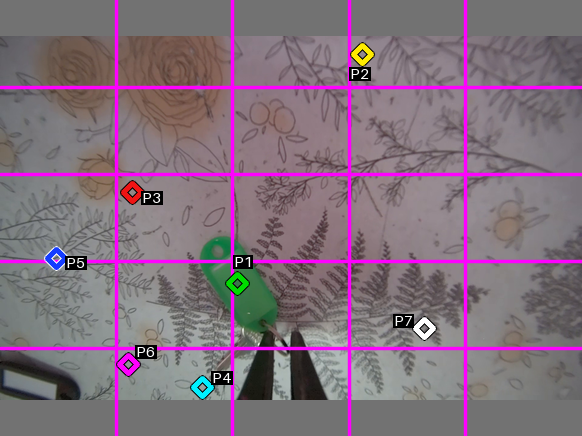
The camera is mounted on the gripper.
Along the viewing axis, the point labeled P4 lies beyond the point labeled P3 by 20 millimetres.
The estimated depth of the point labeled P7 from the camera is 100 millimetres.
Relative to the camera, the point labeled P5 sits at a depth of 103 millimetres.
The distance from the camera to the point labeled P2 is 78 millimetres.
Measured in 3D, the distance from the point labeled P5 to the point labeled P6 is 65 millimetres.
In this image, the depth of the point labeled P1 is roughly 95 millimetres.
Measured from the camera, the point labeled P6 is 114 millimetres away.
